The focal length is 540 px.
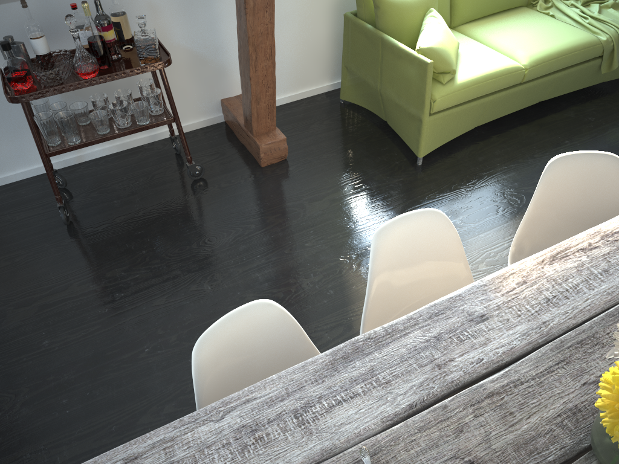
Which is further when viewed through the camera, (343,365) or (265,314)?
(265,314)

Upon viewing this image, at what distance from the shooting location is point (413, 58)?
111 inches

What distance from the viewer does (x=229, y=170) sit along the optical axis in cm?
314

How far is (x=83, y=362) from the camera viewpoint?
2182mm

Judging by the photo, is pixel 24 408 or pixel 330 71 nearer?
pixel 24 408

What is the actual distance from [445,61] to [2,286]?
2.49 meters

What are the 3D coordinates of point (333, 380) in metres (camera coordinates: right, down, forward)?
(0.05, 0.33, 1.19)

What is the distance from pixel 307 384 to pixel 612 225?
0.99 metres

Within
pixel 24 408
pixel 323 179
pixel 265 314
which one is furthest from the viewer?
pixel 323 179

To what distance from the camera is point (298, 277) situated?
2.49m

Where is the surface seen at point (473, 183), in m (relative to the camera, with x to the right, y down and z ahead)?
(0.91, -0.27, 2.96)

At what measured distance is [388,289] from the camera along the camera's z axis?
1.62m

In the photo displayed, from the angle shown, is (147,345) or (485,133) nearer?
(147,345)

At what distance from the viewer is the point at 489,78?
299 cm

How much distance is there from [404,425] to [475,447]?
14cm

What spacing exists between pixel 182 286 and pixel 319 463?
1549 mm

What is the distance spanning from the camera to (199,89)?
11.0 ft

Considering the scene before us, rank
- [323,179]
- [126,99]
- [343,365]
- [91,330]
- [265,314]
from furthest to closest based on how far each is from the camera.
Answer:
1. [323,179]
2. [126,99]
3. [91,330]
4. [265,314]
5. [343,365]

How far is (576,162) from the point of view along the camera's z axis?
1758 mm

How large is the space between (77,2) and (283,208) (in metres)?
1.49

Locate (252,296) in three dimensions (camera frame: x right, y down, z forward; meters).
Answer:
(-0.25, 0.29, 2.41)

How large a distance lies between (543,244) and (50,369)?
196cm

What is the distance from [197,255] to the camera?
2.62 meters
